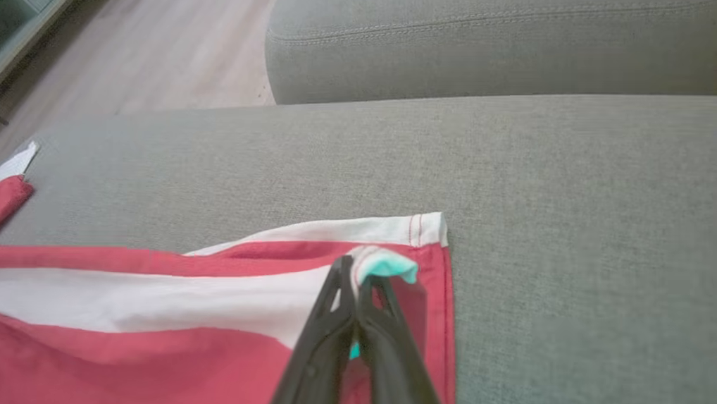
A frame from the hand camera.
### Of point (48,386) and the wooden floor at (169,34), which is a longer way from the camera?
The wooden floor at (169,34).

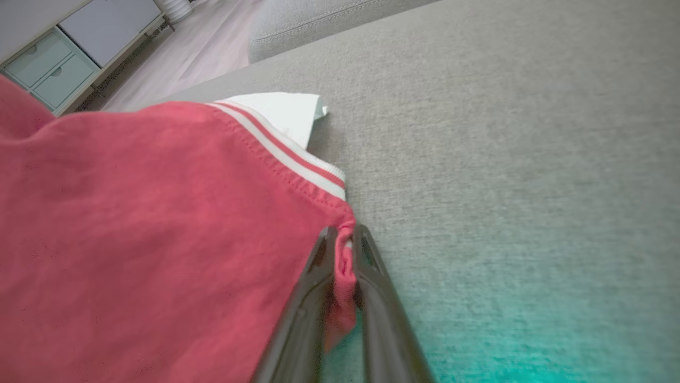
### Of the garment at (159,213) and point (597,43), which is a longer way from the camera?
Point (597,43).

